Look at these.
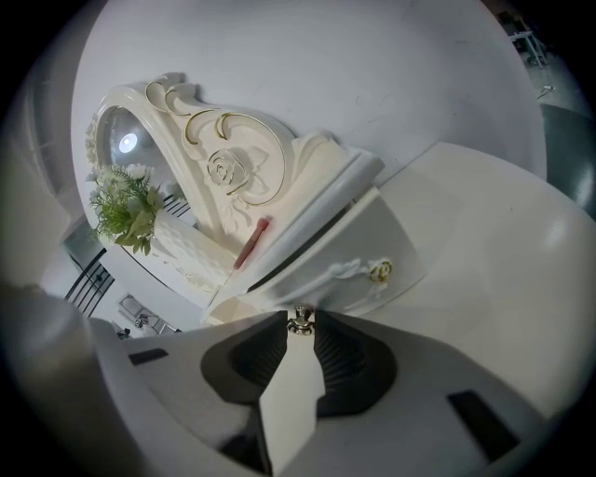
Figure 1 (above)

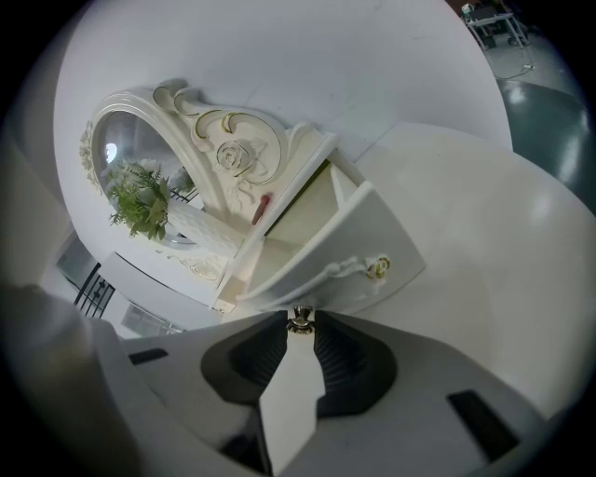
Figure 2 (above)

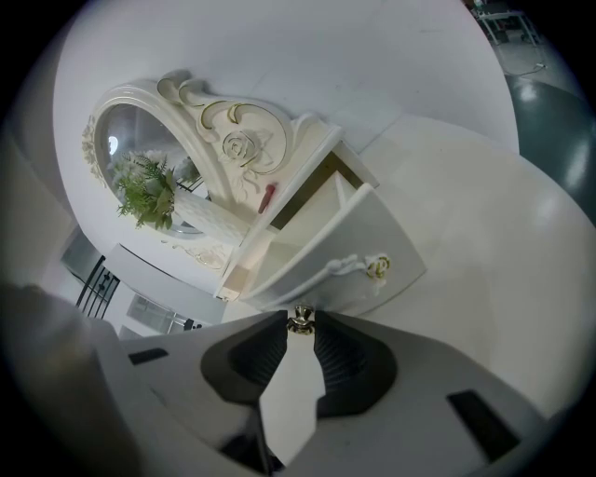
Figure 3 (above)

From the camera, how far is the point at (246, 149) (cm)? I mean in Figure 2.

About 21.0 centimetres

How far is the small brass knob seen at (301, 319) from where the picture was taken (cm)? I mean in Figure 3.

About 10.2 centimetres

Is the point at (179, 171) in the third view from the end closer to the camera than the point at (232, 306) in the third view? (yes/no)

Yes

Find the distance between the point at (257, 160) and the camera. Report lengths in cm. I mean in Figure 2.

About 22.8 centimetres

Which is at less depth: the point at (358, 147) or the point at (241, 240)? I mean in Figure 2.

The point at (358, 147)

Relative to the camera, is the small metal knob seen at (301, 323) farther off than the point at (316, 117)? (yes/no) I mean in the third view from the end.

No

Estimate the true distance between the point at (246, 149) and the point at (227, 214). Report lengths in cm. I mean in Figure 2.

About 15.9 centimetres

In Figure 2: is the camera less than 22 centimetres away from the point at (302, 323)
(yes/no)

Yes

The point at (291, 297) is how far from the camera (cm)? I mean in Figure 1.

About 10.4 centimetres

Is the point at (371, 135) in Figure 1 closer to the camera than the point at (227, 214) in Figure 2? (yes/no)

Yes

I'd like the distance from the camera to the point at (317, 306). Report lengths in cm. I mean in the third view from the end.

About 10.7 centimetres

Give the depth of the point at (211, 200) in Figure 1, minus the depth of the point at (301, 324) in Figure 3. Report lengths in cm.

12.9 centimetres

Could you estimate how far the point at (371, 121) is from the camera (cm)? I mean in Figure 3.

About 19.3 centimetres

